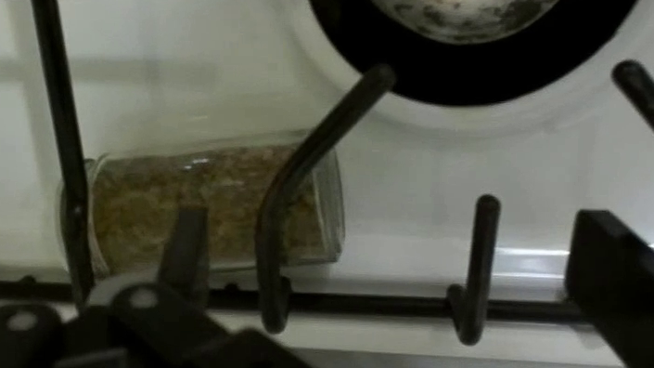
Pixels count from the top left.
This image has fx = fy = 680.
Of the two, pixel (220, 105) and pixel (506, 13), which is closest to the camera? Answer: pixel (506, 13)
Of the two, pixel (387, 291) and pixel (160, 327), which is closest to the camera? Answer: pixel (160, 327)
Of the two, pixel (121, 365) and pixel (308, 23), which is closest to the camera? Answer: pixel (121, 365)
Range to pixel (422, 217)? Roughly is fine. Spell it out. Answer: twenty-four centimetres
